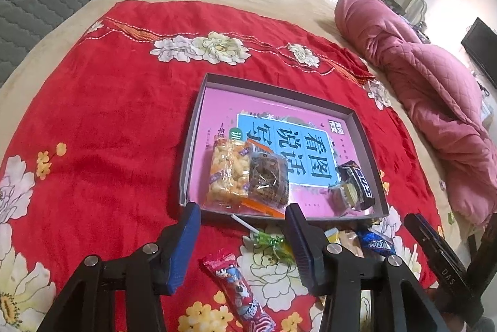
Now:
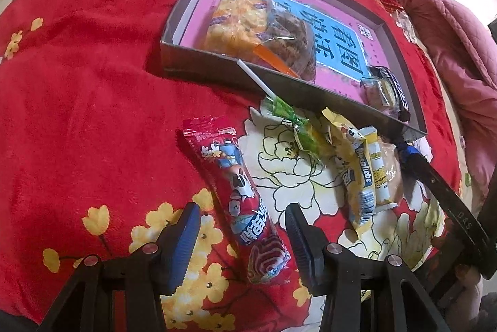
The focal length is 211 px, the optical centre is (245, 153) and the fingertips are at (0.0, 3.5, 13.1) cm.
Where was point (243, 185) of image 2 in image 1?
[242, 290]
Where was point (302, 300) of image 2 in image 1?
out of view
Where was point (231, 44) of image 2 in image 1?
[226, 198]
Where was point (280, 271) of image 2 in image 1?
out of view
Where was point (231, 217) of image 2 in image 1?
[237, 307]
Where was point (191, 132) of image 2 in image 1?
[208, 262]
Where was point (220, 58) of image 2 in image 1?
[220, 213]
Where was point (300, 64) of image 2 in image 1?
[275, 199]
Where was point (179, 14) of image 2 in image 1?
[185, 168]
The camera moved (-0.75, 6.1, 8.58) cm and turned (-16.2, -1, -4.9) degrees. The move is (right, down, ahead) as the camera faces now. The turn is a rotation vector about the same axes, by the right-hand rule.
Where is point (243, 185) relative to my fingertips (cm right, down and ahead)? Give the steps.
In image 1: (242, 290)
Lens distortion: too large to triangulate
Depth ≈ 11.5 cm
Right of the camera = (x − centre x) × depth / focal length = (243 − 245) × 11.5 / 211 = -0.1 cm
Down from the camera = (y − centre y) × depth / focal length = (185 − 153) × 11.5 / 211 = 1.7 cm
From the fingertips = (right, down, depth) − fingertips = (-0.1, 1.7, 11.5) − (0.0, 3.5, 13.1) = (-0.1, -1.8, -1.6) cm
If I closed now, would that point be between the fingertips? no
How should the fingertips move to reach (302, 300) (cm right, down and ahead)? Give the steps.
In image 1: out of view, so can't triangulate
Depth ≈ 11.7 cm
Right of the camera ≈ 4.0 cm
Down from the camera ≈ 10.3 cm
From the fingertips = (right, down, depth) − fingertips = (4.0, 10.3, 11.7) − (0.0, 3.5, 13.1) = (4.0, 6.8, -1.4) cm
If I closed now, would that point be between the fingertips? no
